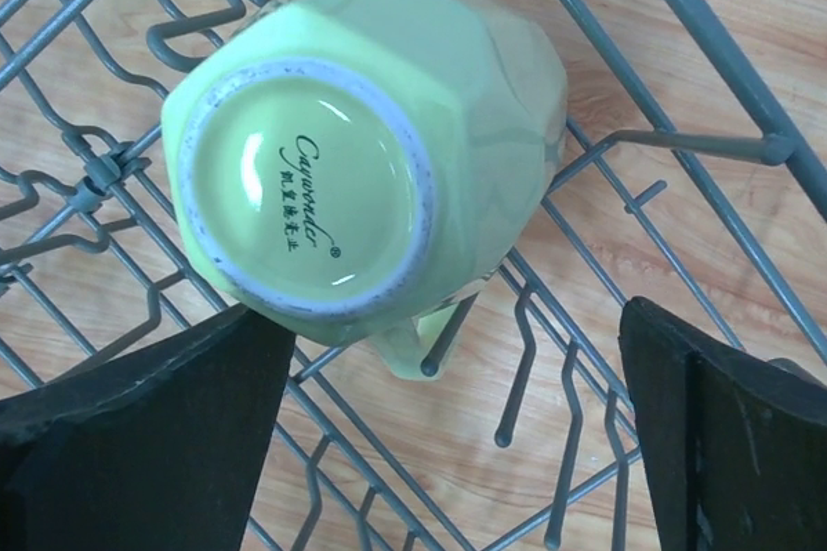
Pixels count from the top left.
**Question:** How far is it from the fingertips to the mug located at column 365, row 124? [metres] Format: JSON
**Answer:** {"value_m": 0.068}

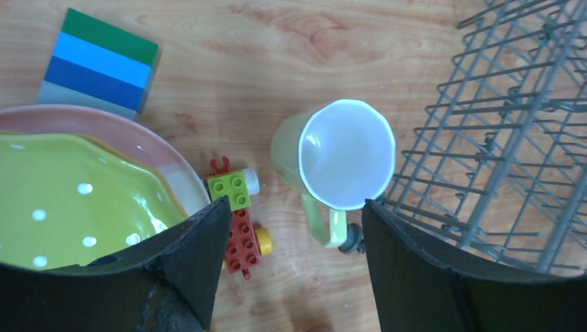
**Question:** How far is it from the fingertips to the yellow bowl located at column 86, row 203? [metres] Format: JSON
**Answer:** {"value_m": 0.149}

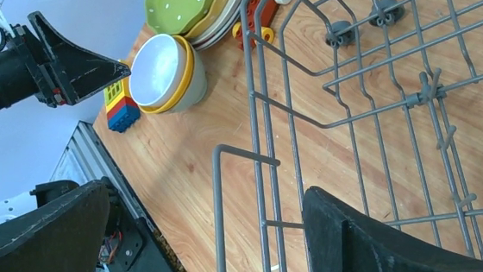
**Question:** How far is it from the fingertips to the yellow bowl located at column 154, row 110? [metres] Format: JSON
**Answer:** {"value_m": 0.405}

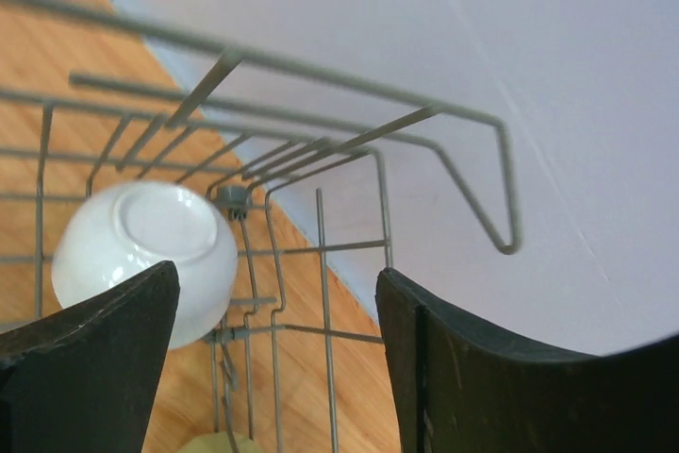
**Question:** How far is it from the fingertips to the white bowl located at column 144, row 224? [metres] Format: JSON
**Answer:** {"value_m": 0.092}

